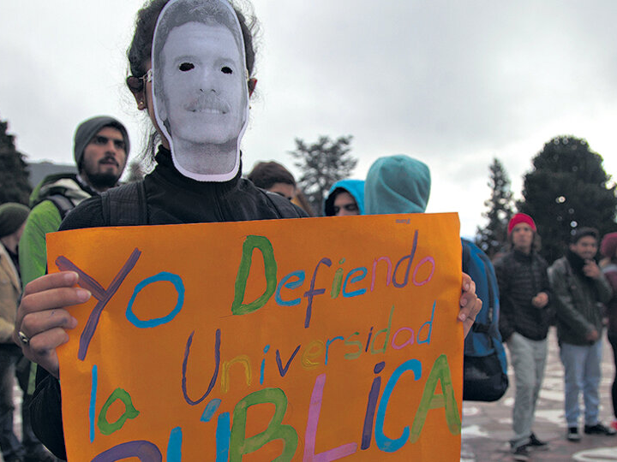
Query: Before I go further, how long is the blue backpack at x=484, y=333?
1: 1.24 meters 2: 0.57 meters
Result: 2: 0.57 meters
Query: What depth would a depth sensor at the camera report for the blue backpack at x=484, y=333?
1: 0.88 meters 2: 0.53 meters 3: 2.42 meters 4: 1.46 meters
Result: 3: 2.42 meters
